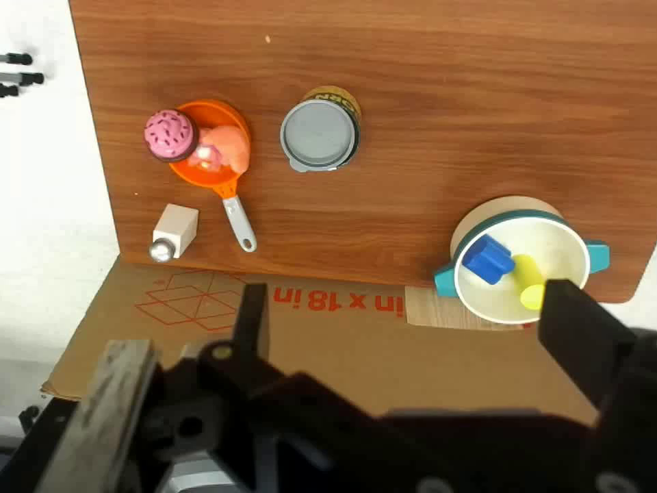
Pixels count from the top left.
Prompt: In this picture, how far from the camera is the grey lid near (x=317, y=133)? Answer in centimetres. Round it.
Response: 45cm

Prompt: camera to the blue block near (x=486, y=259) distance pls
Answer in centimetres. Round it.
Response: 51cm

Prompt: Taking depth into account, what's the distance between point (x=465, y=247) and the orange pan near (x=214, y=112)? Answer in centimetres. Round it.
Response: 27cm

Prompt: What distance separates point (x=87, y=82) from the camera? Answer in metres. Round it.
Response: 0.50m

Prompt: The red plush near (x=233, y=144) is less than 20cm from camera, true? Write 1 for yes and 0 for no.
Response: 0

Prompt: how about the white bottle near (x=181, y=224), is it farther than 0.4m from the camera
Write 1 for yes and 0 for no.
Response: 1

